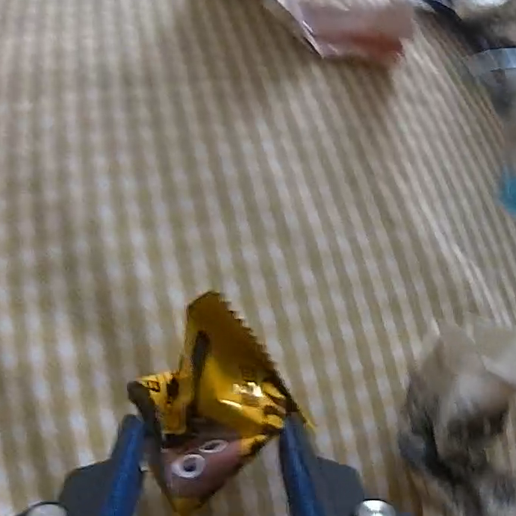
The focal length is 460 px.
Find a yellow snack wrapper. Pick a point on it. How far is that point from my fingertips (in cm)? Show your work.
Where the fingertips would meet: pixel (216, 432), depth ~ 13.1 cm
Yellow snack wrapper: pixel (213, 411), depth ~ 11.1 cm
Ahead = object depth - fingertip depth = 11.1 - 13.1 = -2.0 cm
Right of the fingertips ~ -0.1 cm
Down from the fingertips ~ -1.1 cm
Straight-line distance = sqrt(ahead**2 + right**2 + down**2) = sqrt((-2.0)**2 + (-0.1)**2 + (-1.1)**2) = 2.3 cm
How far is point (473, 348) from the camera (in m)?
0.149
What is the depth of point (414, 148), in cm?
20.9
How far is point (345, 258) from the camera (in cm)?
18.0
